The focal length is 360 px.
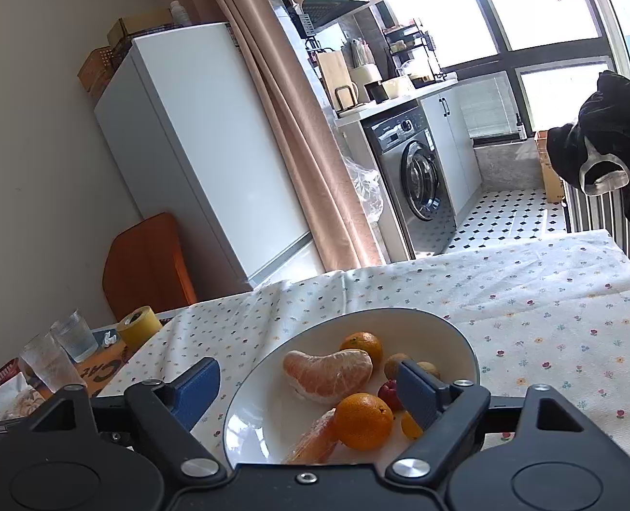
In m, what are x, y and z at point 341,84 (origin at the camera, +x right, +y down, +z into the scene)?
(0.130, -0.841, 1.620)

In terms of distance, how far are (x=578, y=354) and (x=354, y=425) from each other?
0.19 m

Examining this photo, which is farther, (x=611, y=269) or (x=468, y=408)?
(x=611, y=269)

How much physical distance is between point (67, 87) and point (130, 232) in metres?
0.72

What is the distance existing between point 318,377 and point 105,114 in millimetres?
1353

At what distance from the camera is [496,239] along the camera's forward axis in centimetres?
185.9

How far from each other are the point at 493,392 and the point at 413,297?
0.18 meters

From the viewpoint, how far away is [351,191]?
135.9 centimetres

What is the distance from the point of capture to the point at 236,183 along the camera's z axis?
1111 mm

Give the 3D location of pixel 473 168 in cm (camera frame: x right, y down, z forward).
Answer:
(117.2, -66.2, 244.1)

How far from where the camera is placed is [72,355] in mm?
629

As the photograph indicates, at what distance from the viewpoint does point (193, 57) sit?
99.2 cm

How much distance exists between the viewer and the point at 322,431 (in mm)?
230

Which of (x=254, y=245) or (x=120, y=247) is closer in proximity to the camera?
(x=254, y=245)

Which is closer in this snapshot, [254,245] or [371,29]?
[254,245]

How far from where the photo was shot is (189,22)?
1.07 m

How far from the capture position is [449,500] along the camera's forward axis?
4.5 cm

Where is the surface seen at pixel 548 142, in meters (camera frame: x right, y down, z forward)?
(0.713, -0.356, 0.895)

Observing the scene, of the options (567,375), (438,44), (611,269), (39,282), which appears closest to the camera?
(567,375)

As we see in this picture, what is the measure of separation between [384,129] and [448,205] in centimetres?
68.6

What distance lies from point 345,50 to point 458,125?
3.196ft

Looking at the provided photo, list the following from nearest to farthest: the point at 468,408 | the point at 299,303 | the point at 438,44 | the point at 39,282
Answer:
the point at 468,408, the point at 299,303, the point at 39,282, the point at 438,44

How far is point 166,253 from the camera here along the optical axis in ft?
3.72
